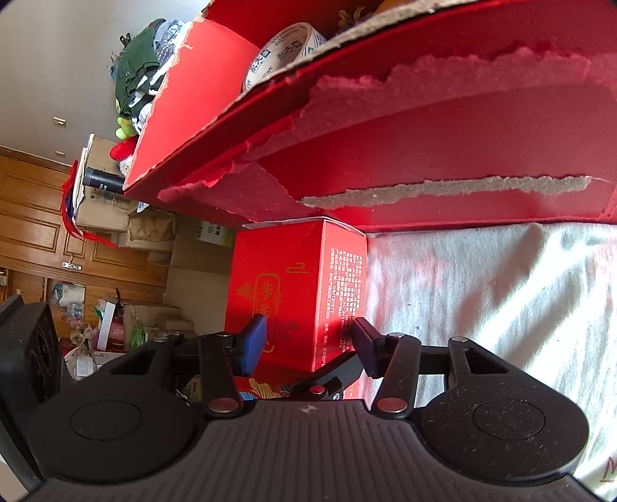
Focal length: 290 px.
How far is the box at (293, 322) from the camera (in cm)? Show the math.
True size ≈ 8.9 cm
Opposite edges: (291, 380), (299, 220)
Apparent size = √((299 - 291)² + (380 - 220)²) = 160 px
Distance = focal length · true size / apparent size = 290 · 8.9 / 160 = 16.1 cm
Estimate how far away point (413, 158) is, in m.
0.083
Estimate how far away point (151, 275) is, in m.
2.189
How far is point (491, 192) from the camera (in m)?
0.094
